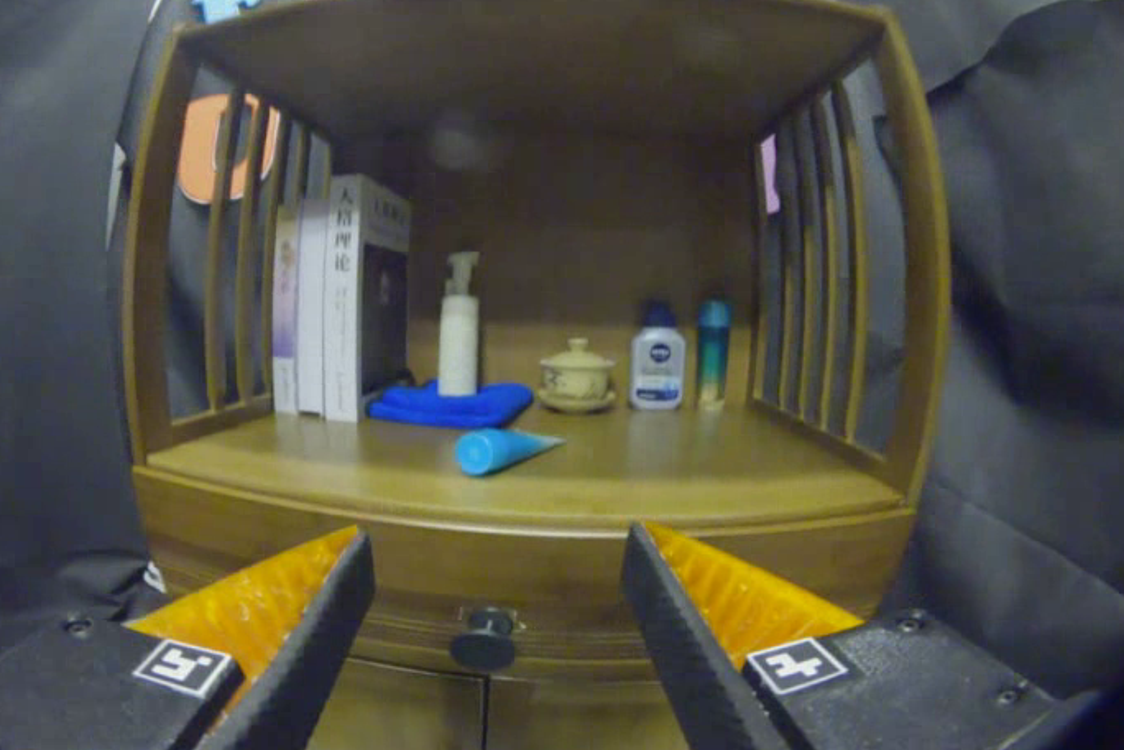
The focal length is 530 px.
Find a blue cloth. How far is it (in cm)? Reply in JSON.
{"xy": [411, 405], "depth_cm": 51.1}
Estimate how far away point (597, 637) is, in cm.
27.4
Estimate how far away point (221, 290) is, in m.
0.43
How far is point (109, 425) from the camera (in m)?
0.97
